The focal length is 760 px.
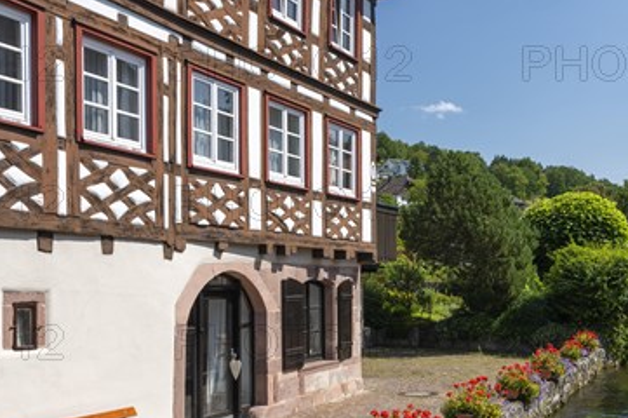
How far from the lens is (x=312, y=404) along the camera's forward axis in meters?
15.6

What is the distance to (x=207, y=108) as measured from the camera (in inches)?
508

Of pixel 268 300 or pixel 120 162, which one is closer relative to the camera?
pixel 120 162

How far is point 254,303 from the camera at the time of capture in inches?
557

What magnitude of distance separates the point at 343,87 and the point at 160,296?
742 centimetres

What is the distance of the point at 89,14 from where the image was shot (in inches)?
411

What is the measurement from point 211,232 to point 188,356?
6.85 ft

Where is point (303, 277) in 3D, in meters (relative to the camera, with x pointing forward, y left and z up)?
(15.40, 0.21, -1.40)

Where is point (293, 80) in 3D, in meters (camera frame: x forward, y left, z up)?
(15.09, 0.40, 2.50)

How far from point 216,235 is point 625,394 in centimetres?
1327

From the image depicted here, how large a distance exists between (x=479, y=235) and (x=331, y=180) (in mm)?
13858

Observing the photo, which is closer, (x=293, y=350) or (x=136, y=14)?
(x=136, y=14)

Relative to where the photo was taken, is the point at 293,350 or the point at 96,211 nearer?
the point at 96,211

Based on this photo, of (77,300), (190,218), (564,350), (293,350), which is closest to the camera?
(77,300)

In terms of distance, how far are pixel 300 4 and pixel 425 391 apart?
9535 millimetres

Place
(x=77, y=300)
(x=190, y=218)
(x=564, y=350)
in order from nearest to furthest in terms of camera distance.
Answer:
(x=77, y=300) → (x=190, y=218) → (x=564, y=350)

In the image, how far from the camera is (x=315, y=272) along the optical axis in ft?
52.2

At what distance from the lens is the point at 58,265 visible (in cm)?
981

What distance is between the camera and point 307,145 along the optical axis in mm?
15367

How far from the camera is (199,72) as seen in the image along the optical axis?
494 inches

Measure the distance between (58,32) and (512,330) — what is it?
23.0m

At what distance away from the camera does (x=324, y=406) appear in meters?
15.7

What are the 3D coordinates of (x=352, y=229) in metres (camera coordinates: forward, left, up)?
(17.01, -0.87, -0.46)
